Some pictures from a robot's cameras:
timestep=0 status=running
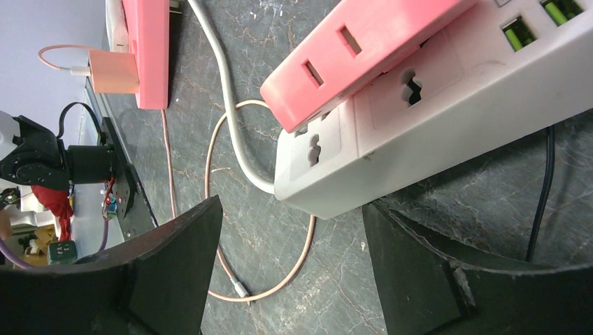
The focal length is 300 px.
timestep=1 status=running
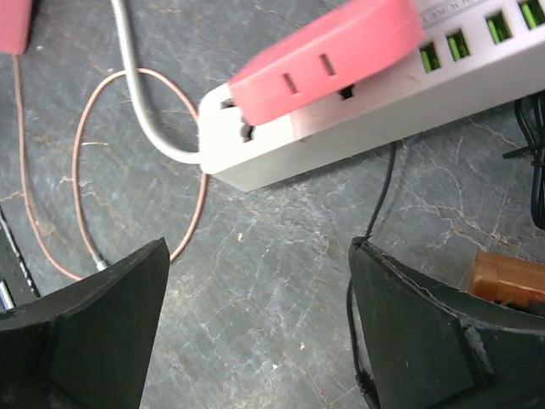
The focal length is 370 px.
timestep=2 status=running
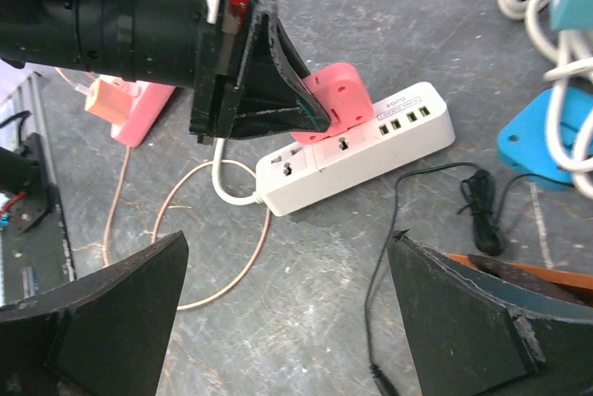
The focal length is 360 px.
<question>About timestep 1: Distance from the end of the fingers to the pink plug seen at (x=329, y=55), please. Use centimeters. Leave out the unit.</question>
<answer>7.7</answer>
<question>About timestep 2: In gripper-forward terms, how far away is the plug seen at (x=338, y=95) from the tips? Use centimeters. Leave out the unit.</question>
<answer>13.2</answer>
